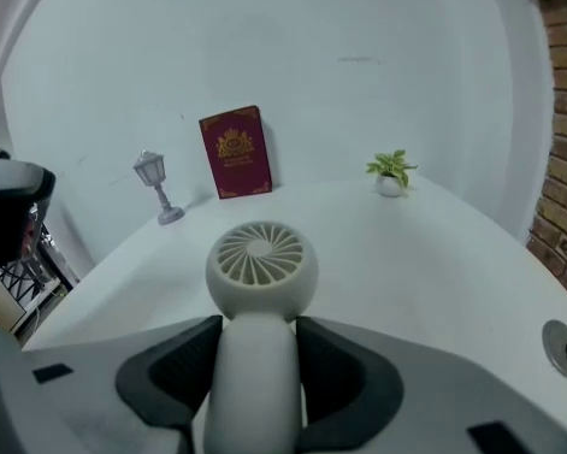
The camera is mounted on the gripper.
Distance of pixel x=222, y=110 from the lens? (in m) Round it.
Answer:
around 0.40 m
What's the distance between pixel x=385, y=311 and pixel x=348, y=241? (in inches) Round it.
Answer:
around 5 in
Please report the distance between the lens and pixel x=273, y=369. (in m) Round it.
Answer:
around 0.07 m
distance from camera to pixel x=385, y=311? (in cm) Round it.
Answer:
around 16 cm
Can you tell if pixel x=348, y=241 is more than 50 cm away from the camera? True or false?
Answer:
false
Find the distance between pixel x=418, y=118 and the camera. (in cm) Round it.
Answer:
around 38 cm
